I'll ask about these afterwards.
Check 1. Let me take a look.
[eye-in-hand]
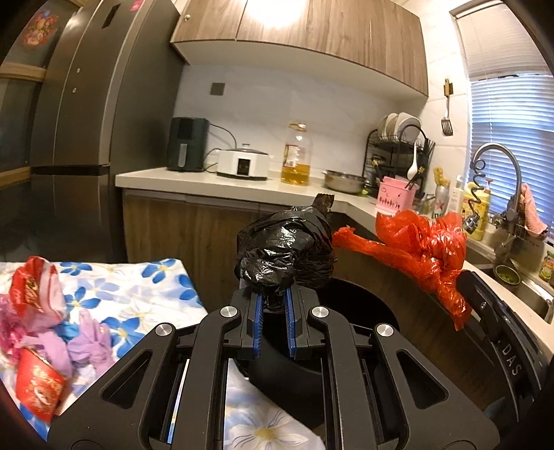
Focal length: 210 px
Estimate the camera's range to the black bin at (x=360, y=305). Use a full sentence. The z-distance from the camera to the black bin at (x=360, y=305) is 33.9 cm.
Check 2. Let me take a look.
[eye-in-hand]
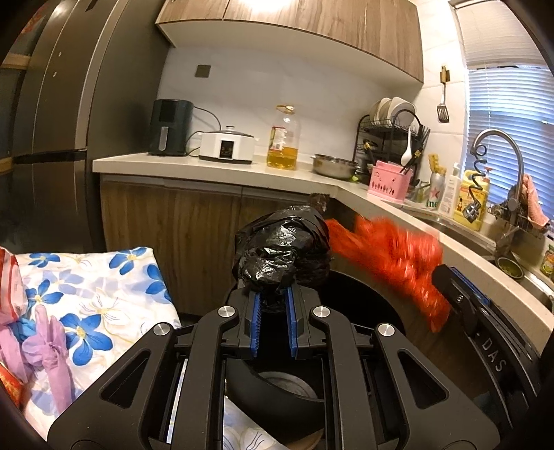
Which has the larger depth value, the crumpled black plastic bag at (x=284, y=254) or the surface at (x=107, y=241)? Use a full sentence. Comparing the crumpled black plastic bag at (x=284, y=254) with the surface at (x=107, y=241), the object at greater depth is the surface at (x=107, y=241).
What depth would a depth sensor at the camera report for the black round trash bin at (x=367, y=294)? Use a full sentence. Seen from the camera, the black round trash bin at (x=367, y=294) lies at a depth of 27.7 cm.
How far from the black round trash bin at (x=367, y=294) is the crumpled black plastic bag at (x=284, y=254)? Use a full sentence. The segment joining the crumpled black plastic bag at (x=284, y=254) and the black round trash bin at (x=367, y=294) has a length of 23.9 cm.
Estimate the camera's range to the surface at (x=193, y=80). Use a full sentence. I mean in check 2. The distance from the camera to the surface at (x=193, y=80) is 99.9 cm.
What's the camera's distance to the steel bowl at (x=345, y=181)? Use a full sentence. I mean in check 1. From the lens, the steel bowl at (x=345, y=181) is about 110.0 cm away.
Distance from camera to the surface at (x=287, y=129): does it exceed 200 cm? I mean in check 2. Nope
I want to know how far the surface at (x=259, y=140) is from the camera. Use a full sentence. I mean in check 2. The surface at (x=259, y=140) lies at roughly 116.9 cm from the camera.
